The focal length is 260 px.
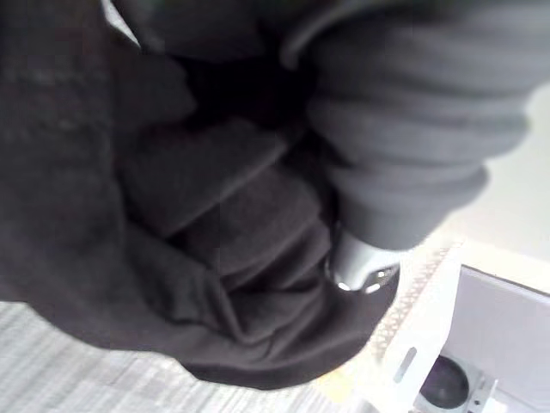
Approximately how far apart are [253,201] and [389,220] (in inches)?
1.34

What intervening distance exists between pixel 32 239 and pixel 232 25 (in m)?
0.065

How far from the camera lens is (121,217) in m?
0.060

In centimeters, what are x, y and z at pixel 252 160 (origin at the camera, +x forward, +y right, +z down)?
(6.1, -0.7, -1.3)

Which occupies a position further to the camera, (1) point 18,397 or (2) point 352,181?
(1) point 18,397

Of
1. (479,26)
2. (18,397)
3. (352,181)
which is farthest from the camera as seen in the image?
(18,397)

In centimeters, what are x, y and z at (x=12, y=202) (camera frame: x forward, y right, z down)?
(6.1, -6.4, -0.3)

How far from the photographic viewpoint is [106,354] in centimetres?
66.0

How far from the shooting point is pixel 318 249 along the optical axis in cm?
7.7

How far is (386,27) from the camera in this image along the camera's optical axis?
0.044m

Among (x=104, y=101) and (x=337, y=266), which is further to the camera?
(x=337, y=266)

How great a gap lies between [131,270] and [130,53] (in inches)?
2.01

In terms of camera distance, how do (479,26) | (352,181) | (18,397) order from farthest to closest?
(18,397), (352,181), (479,26)

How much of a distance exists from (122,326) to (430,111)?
0.084 m

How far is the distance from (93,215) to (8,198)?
0.024m

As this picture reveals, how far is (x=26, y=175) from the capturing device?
0.202 feet

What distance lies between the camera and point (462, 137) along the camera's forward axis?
0.049 metres

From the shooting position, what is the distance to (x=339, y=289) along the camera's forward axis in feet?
0.294

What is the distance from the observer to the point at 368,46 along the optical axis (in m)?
0.046

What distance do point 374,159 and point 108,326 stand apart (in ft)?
0.248

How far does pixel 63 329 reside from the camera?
74mm

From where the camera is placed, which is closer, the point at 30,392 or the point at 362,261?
the point at 362,261

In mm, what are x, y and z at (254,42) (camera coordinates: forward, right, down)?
(63, -7, -41)
